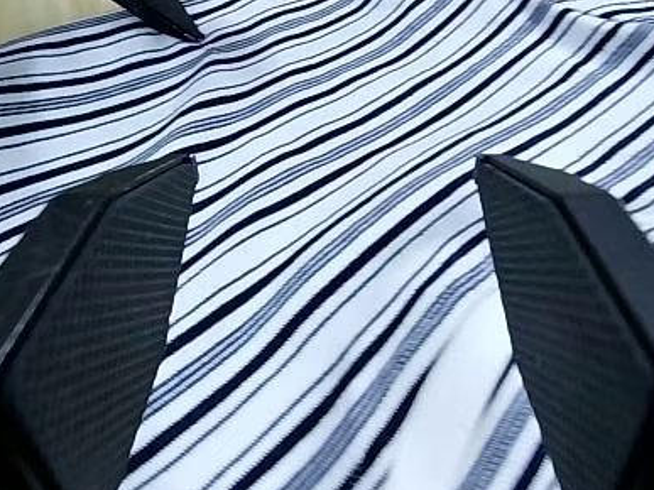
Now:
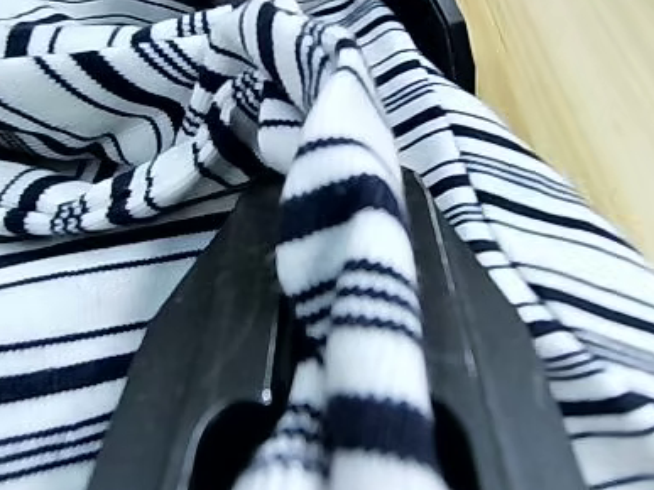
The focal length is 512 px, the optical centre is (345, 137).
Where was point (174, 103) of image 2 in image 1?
moved
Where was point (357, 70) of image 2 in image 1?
moved
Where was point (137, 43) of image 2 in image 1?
moved
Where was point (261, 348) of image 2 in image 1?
on the gripper
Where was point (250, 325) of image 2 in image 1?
on the gripper
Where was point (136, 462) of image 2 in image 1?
on the gripper
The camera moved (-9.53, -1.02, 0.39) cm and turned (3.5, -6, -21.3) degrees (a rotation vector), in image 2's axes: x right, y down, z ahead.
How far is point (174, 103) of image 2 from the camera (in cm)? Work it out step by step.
Same point in image 1: it moved, so can't triangulate
Depth by eye ≈ 10.3 cm
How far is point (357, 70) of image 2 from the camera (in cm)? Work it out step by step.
Same point in image 1: it moved, so can't triangulate
Depth by eye ≈ 7.2 cm
